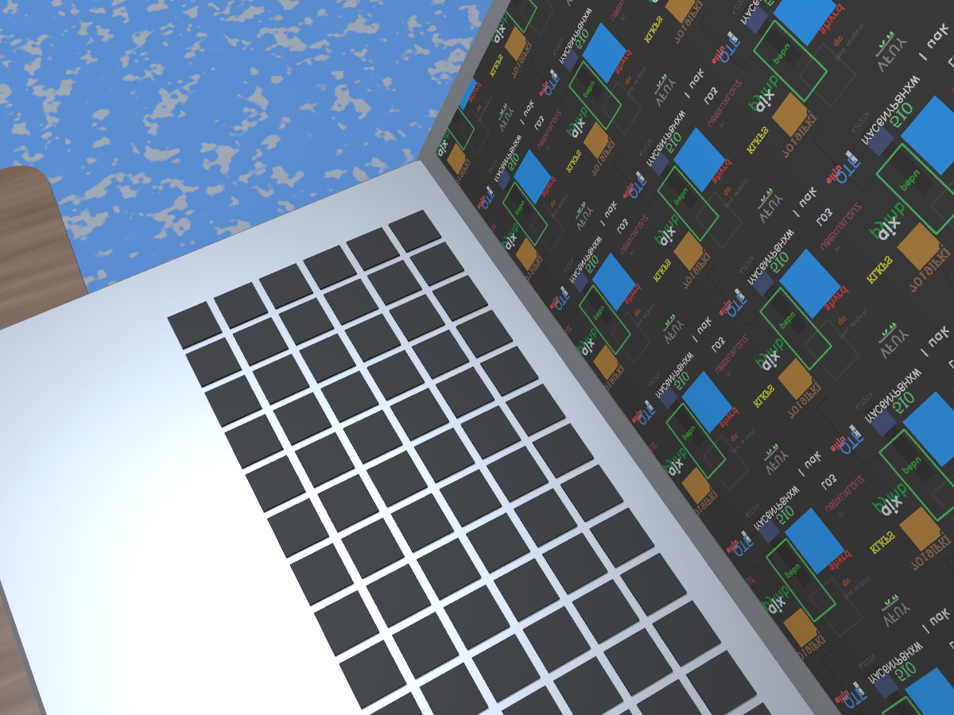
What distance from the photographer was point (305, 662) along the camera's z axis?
1.116 ft

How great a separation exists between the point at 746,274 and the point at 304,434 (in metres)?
0.16

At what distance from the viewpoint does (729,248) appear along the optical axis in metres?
0.34

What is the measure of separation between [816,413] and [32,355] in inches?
11.04

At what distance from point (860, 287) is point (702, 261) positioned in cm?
5.6

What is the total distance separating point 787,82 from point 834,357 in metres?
0.08

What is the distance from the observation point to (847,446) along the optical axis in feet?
1.02

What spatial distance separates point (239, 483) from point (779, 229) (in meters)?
0.20

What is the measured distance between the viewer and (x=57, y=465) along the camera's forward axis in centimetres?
37.5

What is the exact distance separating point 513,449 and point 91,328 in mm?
168

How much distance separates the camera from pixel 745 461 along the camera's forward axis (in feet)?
1.12

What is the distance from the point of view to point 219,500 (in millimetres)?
369

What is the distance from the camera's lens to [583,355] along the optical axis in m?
0.39

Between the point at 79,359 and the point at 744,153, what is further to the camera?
the point at 79,359

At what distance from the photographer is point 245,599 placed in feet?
1.15

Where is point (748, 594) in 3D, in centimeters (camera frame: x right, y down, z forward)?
(8.9, 7.8, 34.8)

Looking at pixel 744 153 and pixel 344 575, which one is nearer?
pixel 744 153

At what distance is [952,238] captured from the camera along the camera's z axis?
0.920 feet

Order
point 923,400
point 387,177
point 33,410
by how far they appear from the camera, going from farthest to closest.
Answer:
point 387,177 > point 33,410 > point 923,400

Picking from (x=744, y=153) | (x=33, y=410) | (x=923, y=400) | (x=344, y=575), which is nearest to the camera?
(x=923, y=400)

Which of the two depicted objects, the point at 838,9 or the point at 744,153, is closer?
the point at 838,9

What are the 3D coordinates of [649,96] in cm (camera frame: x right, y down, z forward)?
(5.7, -8.7, 35.3)

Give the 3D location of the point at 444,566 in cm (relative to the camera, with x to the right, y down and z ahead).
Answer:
(-1.1, 7.0, 35.7)
